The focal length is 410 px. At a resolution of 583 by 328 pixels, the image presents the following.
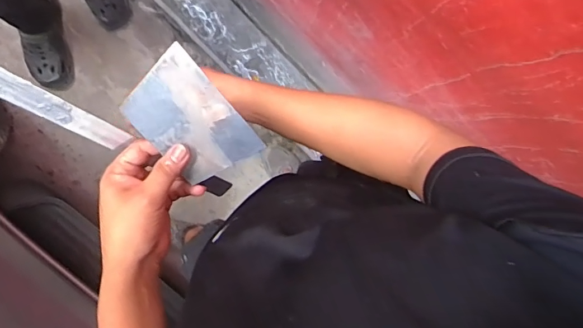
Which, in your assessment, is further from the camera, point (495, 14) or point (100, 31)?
point (100, 31)

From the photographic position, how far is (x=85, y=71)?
130.0 cm

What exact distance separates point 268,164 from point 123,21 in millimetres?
631

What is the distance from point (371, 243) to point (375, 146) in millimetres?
171

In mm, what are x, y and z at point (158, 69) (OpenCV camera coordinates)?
(-116, -83, 361)

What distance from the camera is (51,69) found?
1.241 metres

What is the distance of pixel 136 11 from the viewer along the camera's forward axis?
130.7 cm

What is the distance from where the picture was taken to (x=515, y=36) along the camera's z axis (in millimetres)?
438

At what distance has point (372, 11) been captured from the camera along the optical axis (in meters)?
0.671

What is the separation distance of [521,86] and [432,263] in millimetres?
343

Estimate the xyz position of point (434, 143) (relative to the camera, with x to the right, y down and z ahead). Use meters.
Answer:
(0.139, -0.020, 0.402)

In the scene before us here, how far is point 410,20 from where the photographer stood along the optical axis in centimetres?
59.9

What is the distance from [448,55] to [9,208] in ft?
3.380

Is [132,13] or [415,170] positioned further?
[132,13]

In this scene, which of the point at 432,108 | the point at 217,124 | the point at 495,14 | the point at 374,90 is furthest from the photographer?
the point at 374,90

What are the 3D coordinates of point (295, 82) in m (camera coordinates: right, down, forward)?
(0.014, -0.322, 1.628)

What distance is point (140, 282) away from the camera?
38.6 cm

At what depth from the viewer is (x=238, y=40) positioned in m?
1.621

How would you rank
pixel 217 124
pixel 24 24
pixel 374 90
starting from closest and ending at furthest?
pixel 217 124
pixel 374 90
pixel 24 24

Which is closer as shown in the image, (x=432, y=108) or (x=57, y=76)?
(x=432, y=108)

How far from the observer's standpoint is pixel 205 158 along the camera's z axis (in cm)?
40.0

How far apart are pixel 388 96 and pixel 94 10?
92.1 cm

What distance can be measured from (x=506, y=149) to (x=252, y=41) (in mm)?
1154
